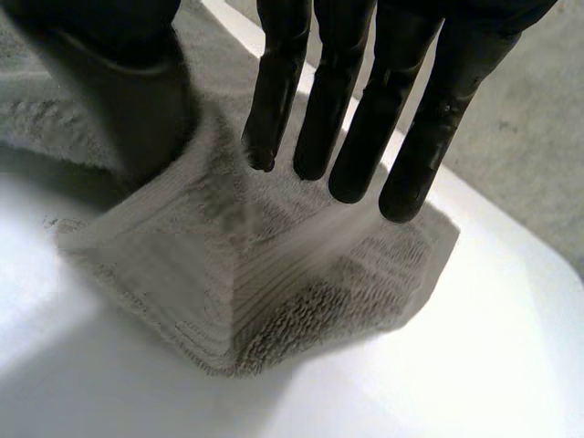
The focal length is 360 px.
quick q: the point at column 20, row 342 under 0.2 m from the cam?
yes

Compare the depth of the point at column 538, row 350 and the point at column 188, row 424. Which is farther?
the point at column 538, row 350

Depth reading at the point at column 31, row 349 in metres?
about 0.118 m

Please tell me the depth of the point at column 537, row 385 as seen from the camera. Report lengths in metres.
about 0.253 m

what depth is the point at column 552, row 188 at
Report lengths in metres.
about 0.571 m

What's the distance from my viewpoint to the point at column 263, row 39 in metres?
about 0.645 m

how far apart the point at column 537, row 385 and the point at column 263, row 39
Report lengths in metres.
about 0.629 m

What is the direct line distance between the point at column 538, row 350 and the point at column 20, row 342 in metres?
about 0.350 m

